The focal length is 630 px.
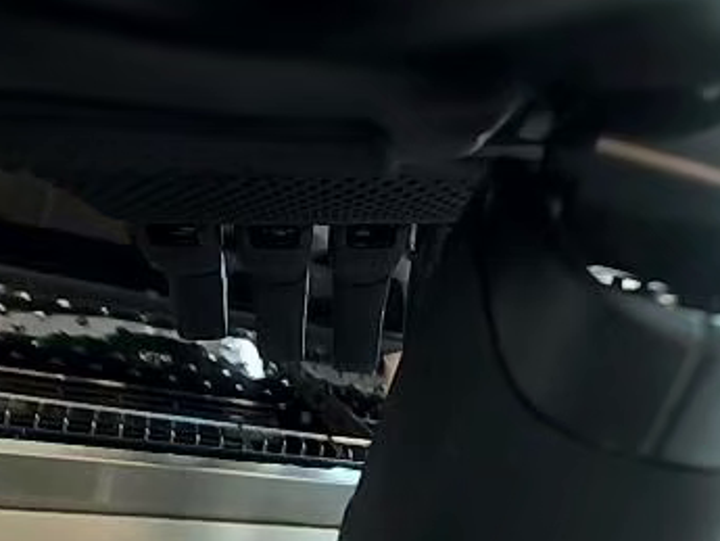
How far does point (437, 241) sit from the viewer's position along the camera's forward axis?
0.102m

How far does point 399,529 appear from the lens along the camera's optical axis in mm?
79

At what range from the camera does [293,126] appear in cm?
6.3

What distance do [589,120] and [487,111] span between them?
0.010m

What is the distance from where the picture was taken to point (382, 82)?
60mm

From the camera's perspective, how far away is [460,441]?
73 millimetres

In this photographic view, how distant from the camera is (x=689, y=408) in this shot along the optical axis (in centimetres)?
6.7

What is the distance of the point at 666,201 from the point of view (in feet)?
0.217

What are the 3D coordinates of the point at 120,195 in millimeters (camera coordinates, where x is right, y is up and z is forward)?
(-30, 9, 79)

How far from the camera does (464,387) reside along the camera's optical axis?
72mm

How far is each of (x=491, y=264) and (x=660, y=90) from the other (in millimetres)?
22

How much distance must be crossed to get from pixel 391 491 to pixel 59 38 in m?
0.062

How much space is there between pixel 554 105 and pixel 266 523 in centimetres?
22.2

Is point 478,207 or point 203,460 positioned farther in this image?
point 203,460

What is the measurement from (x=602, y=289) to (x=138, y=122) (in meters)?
0.049

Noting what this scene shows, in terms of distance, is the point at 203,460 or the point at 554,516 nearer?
the point at 554,516

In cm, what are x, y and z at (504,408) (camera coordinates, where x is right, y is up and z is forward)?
(1.6, -1.5, 6.9)

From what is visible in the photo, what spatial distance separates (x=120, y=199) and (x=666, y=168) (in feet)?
0.203

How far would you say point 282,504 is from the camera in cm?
24.5

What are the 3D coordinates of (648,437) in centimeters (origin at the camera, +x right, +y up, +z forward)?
(3.1, -1.8, 6.7)
